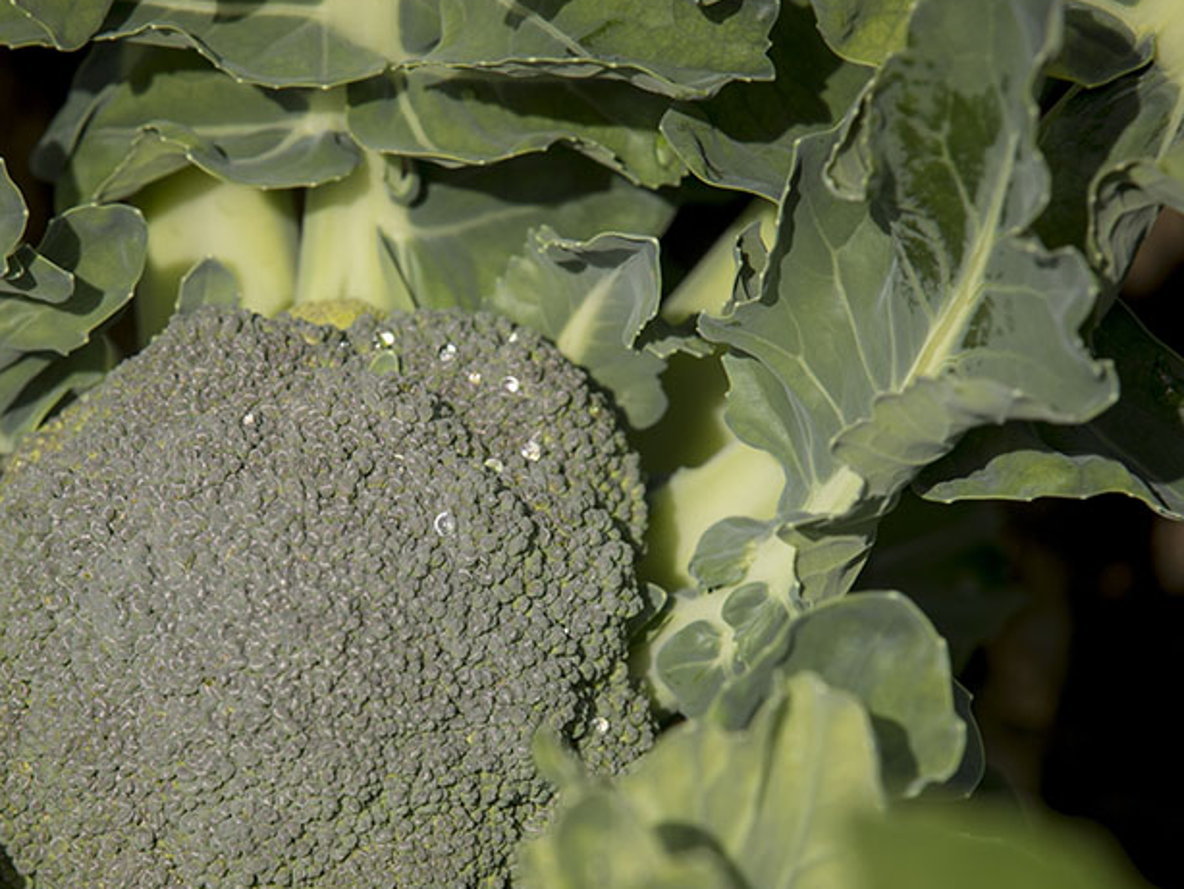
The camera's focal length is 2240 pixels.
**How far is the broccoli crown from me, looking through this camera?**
Approximately 42.4 centimetres

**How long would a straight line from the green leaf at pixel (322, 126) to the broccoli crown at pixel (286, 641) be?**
Approximately 13.3 centimetres

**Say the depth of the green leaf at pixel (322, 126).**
Approximately 49.3 centimetres

